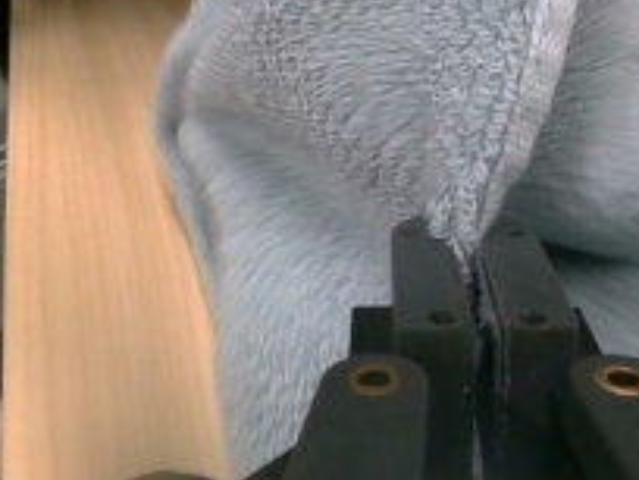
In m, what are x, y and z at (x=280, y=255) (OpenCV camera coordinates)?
(-0.008, 0.003, 0.148)

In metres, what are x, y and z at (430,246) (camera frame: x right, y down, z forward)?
(0.016, 0.001, 0.098)

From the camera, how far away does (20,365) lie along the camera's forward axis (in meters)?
0.20

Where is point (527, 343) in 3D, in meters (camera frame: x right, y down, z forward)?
(0.024, 0.012, 0.075)

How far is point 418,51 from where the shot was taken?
0.430ft

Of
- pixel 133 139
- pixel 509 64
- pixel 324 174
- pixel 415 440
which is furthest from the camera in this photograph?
pixel 133 139

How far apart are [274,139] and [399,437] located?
115 millimetres

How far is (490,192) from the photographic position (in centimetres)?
10.9

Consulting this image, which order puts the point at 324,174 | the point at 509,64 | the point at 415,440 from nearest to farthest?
1. the point at 415,440
2. the point at 509,64
3. the point at 324,174

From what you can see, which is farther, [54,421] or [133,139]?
[133,139]

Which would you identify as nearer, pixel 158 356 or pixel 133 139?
pixel 158 356

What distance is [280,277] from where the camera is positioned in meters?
0.14

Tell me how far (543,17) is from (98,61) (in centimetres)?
21.1

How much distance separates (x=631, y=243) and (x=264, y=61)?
0.318 ft

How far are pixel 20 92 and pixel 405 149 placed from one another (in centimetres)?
20.9

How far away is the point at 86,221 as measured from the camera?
9.03 inches

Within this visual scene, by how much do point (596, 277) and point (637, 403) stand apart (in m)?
0.10

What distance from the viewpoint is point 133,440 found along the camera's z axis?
180mm

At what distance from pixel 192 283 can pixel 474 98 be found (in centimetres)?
11.3

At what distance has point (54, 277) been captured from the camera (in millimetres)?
219

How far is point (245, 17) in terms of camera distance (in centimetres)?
16.5

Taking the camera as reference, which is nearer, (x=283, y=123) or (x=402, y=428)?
(x=402, y=428)

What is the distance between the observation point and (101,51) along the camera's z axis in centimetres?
28.6
